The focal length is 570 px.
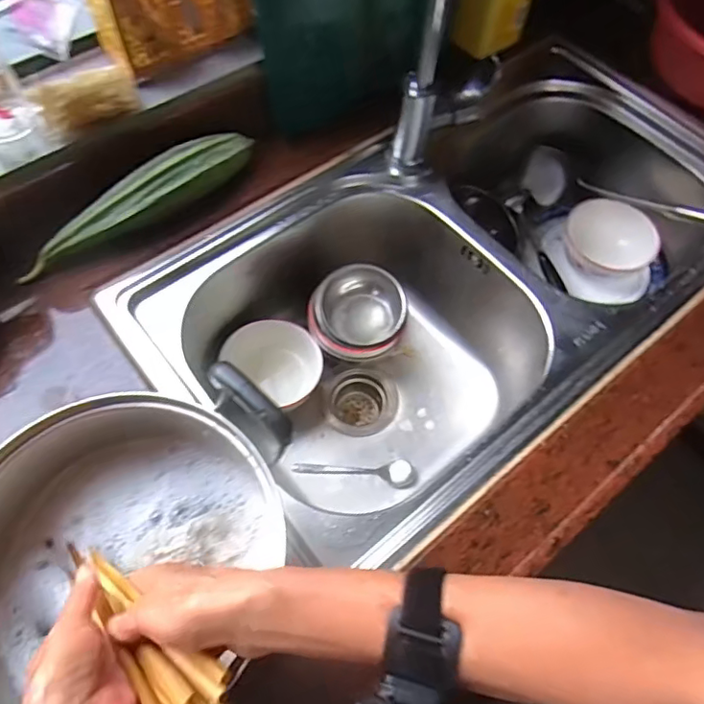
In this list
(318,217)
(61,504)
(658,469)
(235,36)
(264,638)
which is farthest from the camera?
(658,469)

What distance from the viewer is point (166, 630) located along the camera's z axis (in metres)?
0.303

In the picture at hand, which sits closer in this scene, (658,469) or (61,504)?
(61,504)

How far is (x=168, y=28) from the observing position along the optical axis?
0.610 metres

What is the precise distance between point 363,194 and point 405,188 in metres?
0.055

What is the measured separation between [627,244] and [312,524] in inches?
24.27

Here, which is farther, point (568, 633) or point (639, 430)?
point (639, 430)

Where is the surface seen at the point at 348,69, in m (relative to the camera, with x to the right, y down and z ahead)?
(-0.004, -0.359, 0.720)

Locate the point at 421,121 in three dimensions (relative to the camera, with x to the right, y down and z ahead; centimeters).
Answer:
(8.3, -27.5, 67.6)

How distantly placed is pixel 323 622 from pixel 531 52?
2.860 ft

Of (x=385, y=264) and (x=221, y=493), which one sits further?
(x=385, y=264)

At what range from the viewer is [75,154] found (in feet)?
2.047

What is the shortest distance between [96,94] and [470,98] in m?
0.417

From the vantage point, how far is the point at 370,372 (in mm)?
810

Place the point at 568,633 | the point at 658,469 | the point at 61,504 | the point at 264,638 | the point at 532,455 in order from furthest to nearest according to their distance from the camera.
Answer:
the point at 658,469 → the point at 532,455 → the point at 61,504 → the point at 264,638 → the point at 568,633

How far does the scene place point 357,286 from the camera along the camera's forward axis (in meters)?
0.749

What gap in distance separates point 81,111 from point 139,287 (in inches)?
7.33

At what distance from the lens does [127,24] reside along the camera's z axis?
58.1cm

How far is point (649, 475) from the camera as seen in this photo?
1.482 m

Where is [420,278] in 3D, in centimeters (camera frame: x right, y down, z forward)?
(9.6, -10.2, 78.9)

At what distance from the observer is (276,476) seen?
2.380ft

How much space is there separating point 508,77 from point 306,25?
38.7 centimetres

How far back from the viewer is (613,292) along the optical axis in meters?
0.839
